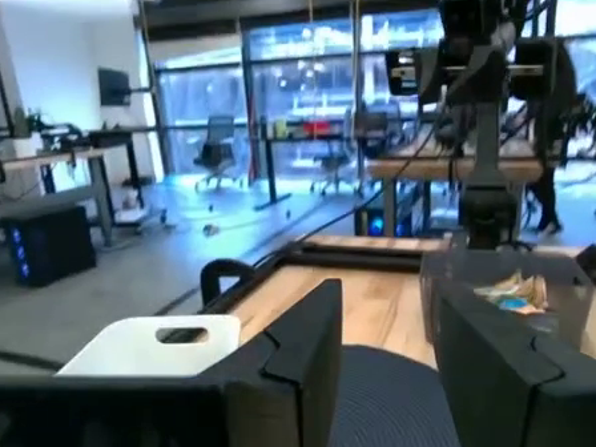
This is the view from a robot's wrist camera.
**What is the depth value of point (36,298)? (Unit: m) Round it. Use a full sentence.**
From the viewpoint of this photo, point (36,298) is 3.0 meters away.

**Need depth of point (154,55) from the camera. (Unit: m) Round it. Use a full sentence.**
Relative to the camera, point (154,55) sits at a depth of 5.3 meters.

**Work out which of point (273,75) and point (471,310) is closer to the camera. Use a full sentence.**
In the comparison between point (273,75) and point (471,310), the closer to the camera is point (471,310).

